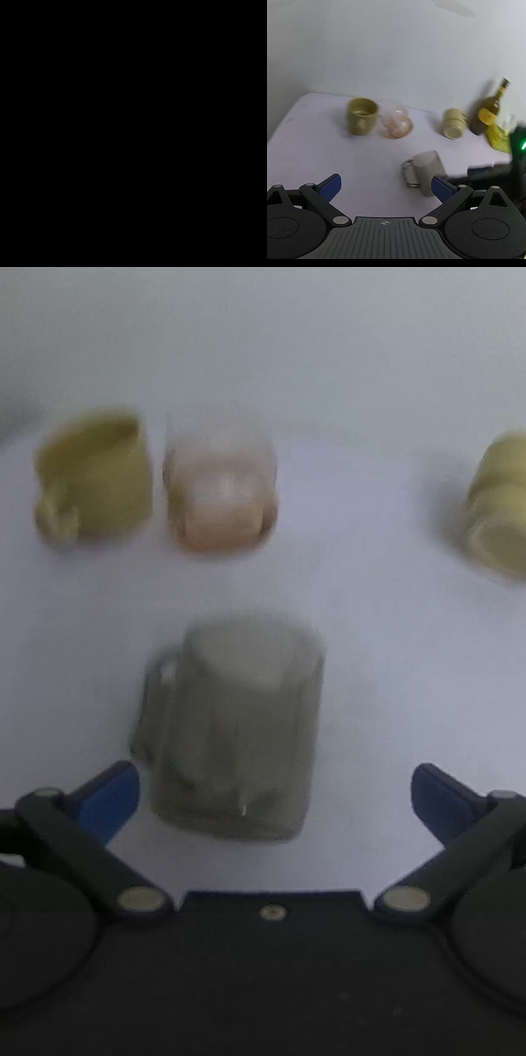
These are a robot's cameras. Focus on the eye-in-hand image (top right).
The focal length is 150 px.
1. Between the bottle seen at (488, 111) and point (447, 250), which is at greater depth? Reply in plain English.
Between the bottle seen at (488, 111) and point (447, 250), the greater distance from the camera belongs to the bottle seen at (488, 111).
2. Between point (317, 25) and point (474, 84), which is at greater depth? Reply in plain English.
Between point (317, 25) and point (474, 84), the greater distance from the camera belongs to point (474, 84).
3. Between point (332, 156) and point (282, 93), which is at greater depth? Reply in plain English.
Between point (332, 156) and point (282, 93), the greater distance from the camera belongs to point (282, 93).
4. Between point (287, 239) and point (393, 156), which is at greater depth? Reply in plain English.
Between point (287, 239) and point (393, 156), the greater distance from the camera belongs to point (393, 156).
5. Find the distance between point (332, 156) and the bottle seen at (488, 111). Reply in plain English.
The vector from point (332, 156) to the bottle seen at (488, 111) has a length of 21 inches.
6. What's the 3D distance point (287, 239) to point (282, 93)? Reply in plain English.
The Euclidean distance from point (287, 239) to point (282, 93) measures 22 inches.
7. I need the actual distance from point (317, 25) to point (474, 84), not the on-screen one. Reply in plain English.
The distance of point (317, 25) from point (474, 84) is about 22 inches.
